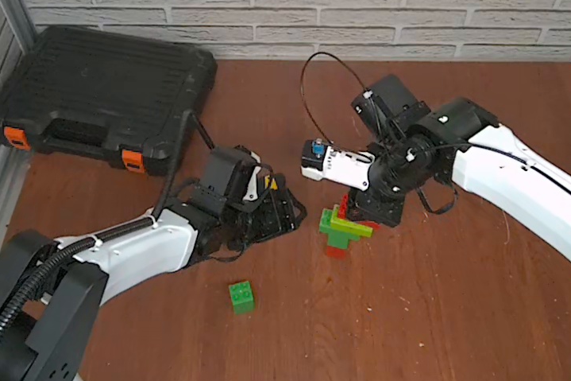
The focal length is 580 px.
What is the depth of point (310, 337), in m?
0.871
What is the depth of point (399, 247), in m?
0.961
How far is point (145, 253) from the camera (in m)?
0.574
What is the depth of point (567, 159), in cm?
108.7
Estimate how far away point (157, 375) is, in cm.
83.5
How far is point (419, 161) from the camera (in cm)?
60.0
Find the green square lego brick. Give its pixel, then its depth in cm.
(241, 293), 87.4 cm
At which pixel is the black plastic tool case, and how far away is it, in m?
(128, 102), 1.075 m
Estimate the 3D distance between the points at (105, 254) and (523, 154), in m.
0.405
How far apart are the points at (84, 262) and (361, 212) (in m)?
0.357
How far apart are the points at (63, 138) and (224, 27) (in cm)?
39.4
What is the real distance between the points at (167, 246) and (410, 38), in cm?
79.7
